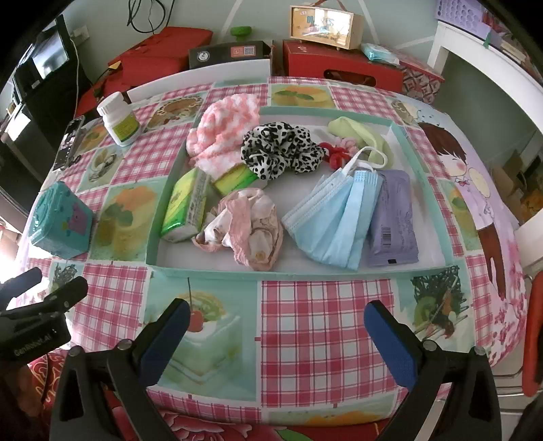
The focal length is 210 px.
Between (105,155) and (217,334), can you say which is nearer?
(217,334)

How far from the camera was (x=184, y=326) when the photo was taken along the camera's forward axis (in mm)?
92

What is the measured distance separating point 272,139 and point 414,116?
1.133 ft

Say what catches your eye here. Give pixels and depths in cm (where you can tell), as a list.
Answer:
- pink knitted cloth (223, 135): 19.6 cm
- spotted hair tie (279, 151)
- purple packet (393, 222): 17.1 cm
- green tissue pack (186, 205): 16.3 cm
- pale green band (359, 137)
- crumpled pink cloth (244, 227): 14.9 cm

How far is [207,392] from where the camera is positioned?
13.2cm

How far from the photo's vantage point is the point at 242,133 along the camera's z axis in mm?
202

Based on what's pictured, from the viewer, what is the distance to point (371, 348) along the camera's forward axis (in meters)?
0.147

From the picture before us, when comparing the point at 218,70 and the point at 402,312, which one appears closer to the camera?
the point at 402,312

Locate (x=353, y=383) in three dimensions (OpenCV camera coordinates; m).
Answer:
(0.065, 0.120, 0.134)

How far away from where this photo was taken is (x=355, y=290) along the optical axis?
172mm

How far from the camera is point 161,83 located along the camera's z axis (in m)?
0.363

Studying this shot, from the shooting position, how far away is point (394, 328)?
74 millimetres

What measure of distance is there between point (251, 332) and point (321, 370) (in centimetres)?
6.6

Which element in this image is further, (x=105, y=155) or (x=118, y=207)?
(x=105, y=155)

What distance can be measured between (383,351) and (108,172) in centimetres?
41.2

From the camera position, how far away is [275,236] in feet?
0.565

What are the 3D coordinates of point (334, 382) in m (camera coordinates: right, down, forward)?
(0.049, 0.117, 0.135)

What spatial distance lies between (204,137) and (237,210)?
0.109m
